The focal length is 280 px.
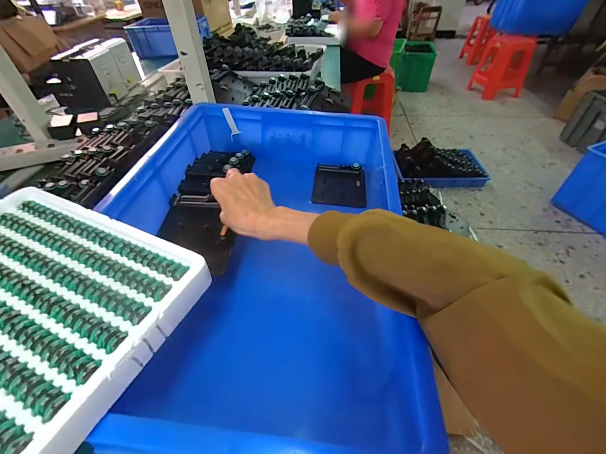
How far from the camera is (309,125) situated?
0.641 m

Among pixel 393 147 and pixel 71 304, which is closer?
pixel 71 304

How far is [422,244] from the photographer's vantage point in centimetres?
21.5

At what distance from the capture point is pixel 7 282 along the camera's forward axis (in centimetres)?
26.4

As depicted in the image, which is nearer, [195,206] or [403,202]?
[195,206]

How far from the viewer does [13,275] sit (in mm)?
269

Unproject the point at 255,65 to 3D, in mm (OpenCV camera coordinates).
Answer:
(-166, -571, 1006)

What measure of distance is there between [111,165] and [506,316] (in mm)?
669

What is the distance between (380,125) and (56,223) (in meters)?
0.552

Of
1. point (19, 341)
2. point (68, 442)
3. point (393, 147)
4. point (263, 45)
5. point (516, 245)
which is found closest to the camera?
point (68, 442)

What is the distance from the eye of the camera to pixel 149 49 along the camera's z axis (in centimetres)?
149.8

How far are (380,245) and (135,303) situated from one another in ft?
0.723

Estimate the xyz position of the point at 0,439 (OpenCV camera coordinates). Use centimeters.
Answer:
(-19.4, 13.6, 17.8)

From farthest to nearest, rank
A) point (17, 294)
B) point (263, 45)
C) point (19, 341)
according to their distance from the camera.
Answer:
1. point (263, 45)
2. point (17, 294)
3. point (19, 341)

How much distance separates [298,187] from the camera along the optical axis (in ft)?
2.312

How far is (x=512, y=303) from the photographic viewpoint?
0.177 metres

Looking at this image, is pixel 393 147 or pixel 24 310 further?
pixel 393 147

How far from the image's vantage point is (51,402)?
19.2 centimetres

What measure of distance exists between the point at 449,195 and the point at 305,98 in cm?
151.5

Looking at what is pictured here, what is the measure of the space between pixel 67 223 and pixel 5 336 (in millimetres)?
136

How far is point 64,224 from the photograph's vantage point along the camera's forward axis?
0.322 m

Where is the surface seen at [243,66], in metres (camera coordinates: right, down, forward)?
(-0.209, -0.569, 1.011)

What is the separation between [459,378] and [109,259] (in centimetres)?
33.4
